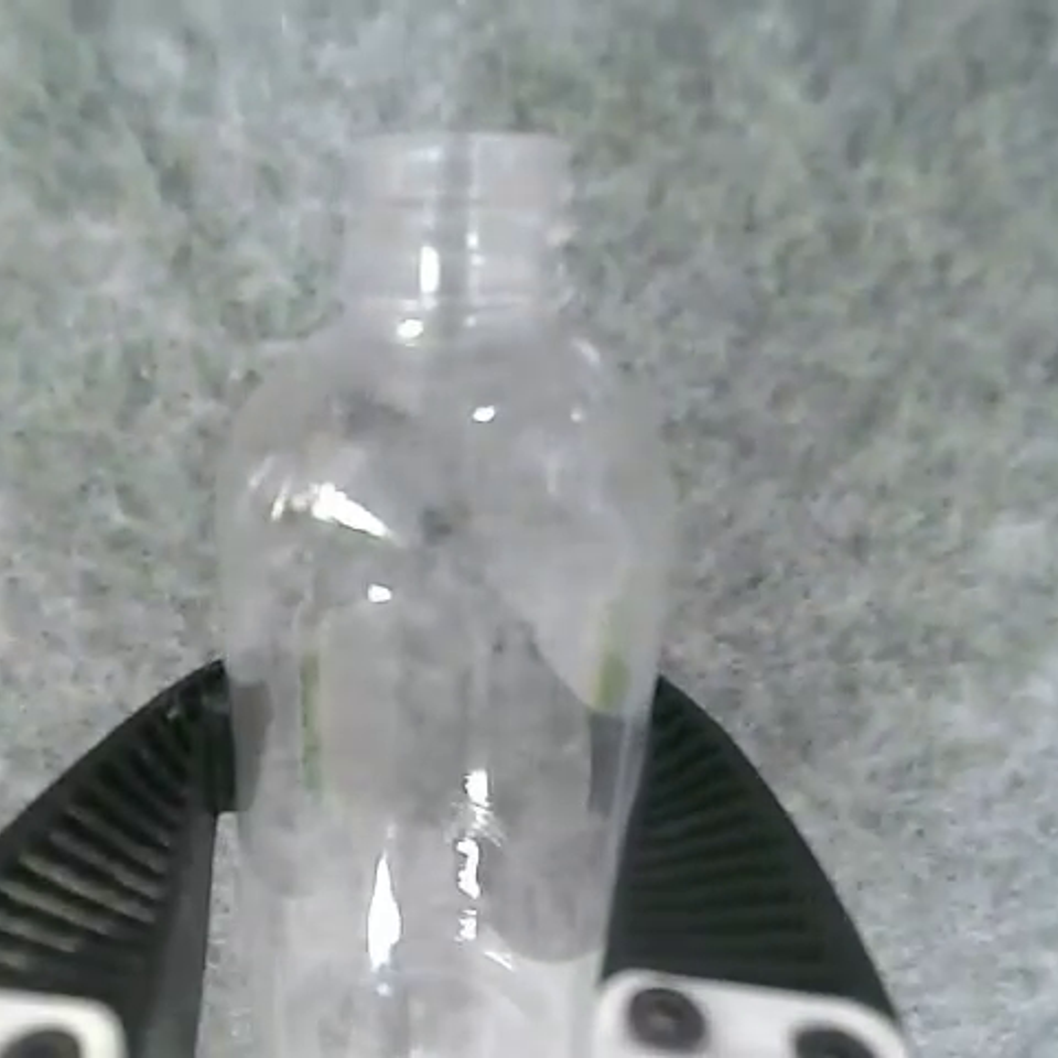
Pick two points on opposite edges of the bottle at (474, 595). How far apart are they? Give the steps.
True size ≈ 5.2 cm
Edge pixels: (221, 595), (666, 595)
Size in the image = 666 - 221 = 445 px
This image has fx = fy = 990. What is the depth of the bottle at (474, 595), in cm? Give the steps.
Distance = focal length · true size / size in the image = 990 · 5.2 / 445 = 11.6 cm
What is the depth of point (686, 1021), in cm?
7.6
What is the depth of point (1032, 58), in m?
0.10
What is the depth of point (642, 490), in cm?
11.1
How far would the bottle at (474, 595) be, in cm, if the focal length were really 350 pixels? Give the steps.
Distance = focal length · true size / size in the image = 350 · 5.2 / 445 = 4.1 cm
